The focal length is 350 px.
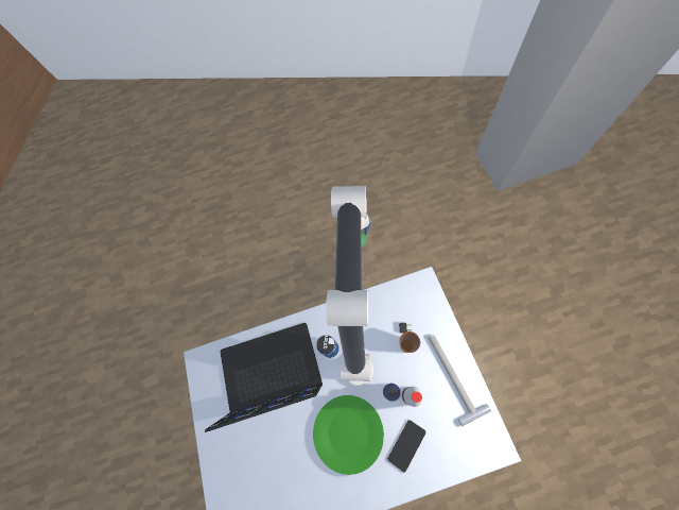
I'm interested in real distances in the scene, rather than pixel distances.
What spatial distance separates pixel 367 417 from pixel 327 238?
123.7 cm

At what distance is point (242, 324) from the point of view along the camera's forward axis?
6.810 ft

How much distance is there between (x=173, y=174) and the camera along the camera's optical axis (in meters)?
2.53

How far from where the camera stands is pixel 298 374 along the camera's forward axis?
1.27m

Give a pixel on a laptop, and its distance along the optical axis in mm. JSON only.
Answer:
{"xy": [268, 374], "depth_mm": 1280}

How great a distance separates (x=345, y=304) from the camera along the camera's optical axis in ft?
2.50

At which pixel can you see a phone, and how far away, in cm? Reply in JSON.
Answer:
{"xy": [406, 445], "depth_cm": 115.8}

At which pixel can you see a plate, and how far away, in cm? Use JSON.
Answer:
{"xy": [348, 435], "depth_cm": 119.0}

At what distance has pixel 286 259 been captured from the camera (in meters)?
2.20

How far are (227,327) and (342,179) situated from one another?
1217 millimetres

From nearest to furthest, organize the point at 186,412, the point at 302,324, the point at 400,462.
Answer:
the point at 400,462 < the point at 302,324 < the point at 186,412

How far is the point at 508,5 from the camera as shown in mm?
2116

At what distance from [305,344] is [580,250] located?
69.07 inches

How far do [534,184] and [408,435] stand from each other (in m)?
1.81

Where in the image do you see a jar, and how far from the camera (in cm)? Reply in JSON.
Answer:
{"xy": [327, 346], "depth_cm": 116.8}

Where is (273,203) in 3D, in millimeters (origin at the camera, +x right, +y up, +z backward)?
(-452, 351, -2362)

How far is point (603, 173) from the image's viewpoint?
220.5 centimetres

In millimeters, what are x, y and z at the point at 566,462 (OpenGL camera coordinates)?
(1093, -1001, -1672)

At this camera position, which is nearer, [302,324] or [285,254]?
[302,324]

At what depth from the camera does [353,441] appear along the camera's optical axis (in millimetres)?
1182
